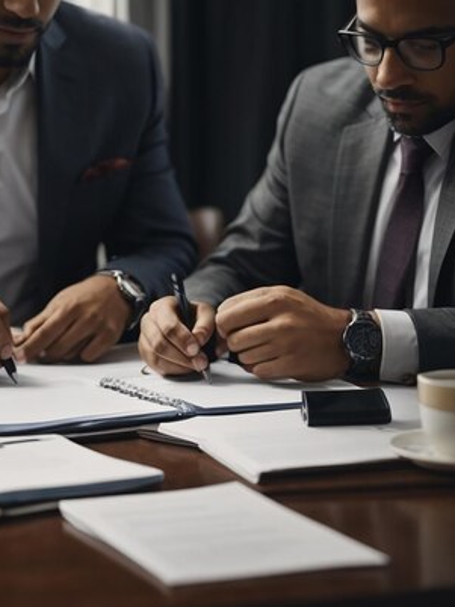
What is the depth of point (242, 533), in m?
1.10
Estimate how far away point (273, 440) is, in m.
1.44
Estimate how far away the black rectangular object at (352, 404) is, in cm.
151.9
